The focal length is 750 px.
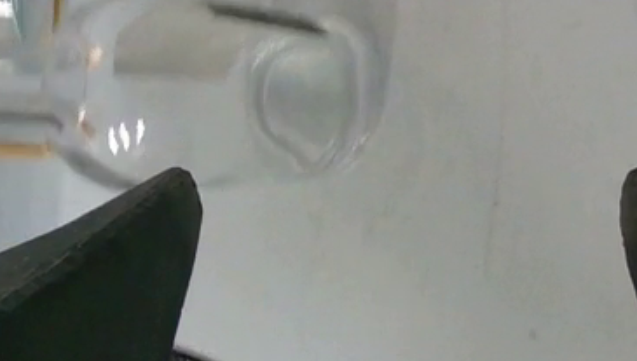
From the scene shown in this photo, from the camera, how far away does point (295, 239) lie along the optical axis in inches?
18.06

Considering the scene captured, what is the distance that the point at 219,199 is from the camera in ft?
1.615

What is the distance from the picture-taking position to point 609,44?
0.327 metres

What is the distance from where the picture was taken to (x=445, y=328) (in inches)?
15.61

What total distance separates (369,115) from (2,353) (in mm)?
340

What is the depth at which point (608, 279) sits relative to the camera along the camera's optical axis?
13.33 inches

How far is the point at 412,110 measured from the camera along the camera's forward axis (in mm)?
399

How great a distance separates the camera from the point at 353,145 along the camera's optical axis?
0.426 meters

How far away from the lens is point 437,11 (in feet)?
1.261

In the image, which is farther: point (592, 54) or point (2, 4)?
point (2, 4)

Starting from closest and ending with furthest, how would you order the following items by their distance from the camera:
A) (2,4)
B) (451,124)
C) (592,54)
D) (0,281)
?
1. (0,281)
2. (592,54)
3. (451,124)
4. (2,4)

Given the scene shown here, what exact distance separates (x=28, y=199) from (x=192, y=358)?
21.6 cm

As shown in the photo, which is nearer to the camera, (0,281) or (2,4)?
(0,281)

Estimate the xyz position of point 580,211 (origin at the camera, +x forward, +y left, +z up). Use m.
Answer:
(0.344, -0.123, -0.015)

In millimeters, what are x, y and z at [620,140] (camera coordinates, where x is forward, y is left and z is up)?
(328, -137, 18)

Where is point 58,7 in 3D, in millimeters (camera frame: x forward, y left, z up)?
(600, 201, 136)

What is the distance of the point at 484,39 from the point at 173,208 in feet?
0.866

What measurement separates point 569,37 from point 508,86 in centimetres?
3.9

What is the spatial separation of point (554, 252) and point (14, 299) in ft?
0.992

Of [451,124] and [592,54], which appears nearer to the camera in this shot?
[592,54]

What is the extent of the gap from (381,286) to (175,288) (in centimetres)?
28.7

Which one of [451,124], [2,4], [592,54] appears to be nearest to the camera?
[592,54]

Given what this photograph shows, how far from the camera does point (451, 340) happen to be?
0.395 metres
